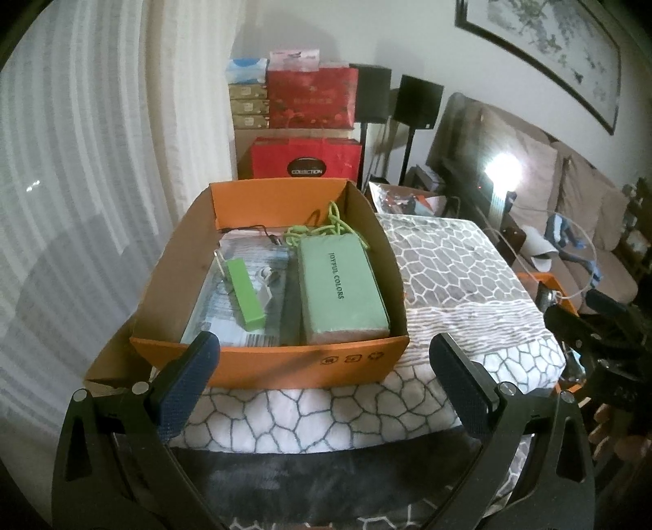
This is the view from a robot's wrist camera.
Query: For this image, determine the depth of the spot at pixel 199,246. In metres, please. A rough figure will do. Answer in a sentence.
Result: In camera coordinates, the spot at pixel 199,246 has a depth of 0.33 metres.
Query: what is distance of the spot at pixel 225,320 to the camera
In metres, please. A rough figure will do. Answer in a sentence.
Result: The camera sees the spot at pixel 225,320 at a depth of 0.27 metres.
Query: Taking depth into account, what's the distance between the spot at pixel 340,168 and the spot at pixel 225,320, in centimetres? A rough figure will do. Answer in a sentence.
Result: The spot at pixel 340,168 and the spot at pixel 225,320 sit about 60 centimetres from each other.
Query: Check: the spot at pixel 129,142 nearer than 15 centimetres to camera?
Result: no
